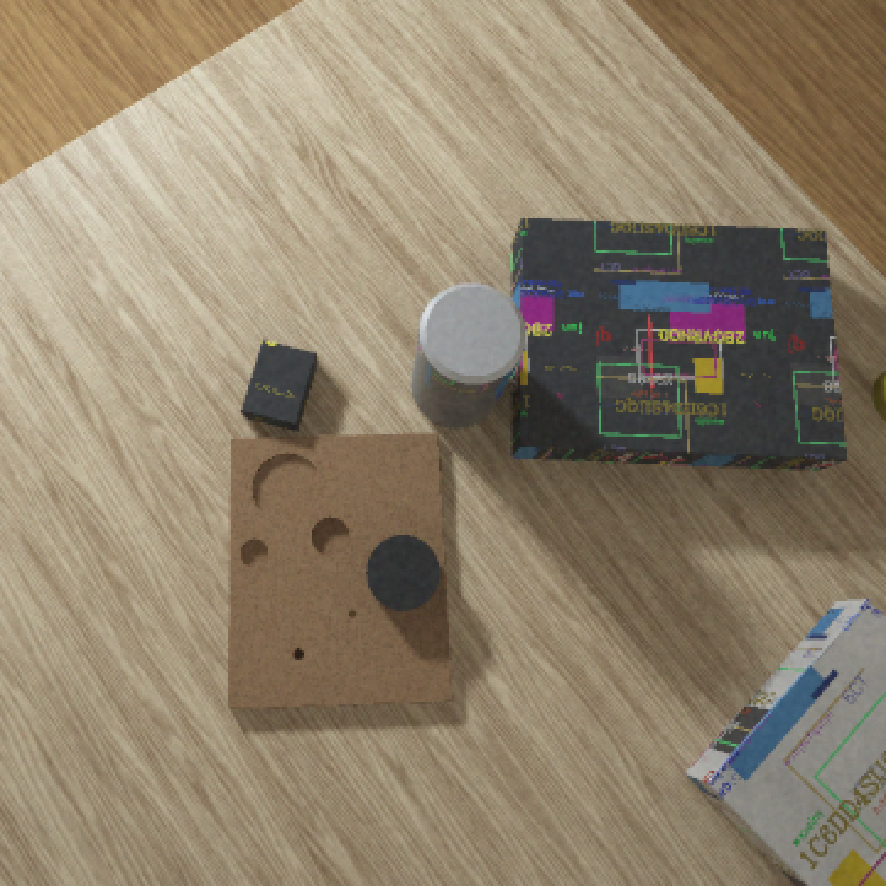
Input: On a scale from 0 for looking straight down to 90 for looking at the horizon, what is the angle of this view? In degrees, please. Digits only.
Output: 13
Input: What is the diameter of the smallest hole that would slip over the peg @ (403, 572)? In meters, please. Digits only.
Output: 0.050
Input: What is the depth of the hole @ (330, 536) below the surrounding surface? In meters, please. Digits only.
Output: 0.008
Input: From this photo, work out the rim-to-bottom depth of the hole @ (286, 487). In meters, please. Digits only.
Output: 0.004
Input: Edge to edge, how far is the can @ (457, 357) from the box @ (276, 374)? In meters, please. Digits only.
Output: 0.071
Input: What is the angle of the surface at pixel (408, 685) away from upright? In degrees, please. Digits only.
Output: 90
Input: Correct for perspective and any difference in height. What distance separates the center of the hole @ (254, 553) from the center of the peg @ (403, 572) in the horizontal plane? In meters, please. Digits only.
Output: 0.105
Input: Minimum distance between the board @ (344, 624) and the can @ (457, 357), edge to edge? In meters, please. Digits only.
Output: 0.007
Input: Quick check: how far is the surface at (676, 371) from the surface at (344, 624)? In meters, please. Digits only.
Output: 0.290
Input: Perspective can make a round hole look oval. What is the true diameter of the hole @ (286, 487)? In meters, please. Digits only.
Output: 0.050
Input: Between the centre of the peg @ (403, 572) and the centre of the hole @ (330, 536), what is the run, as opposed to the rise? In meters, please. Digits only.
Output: 0.057
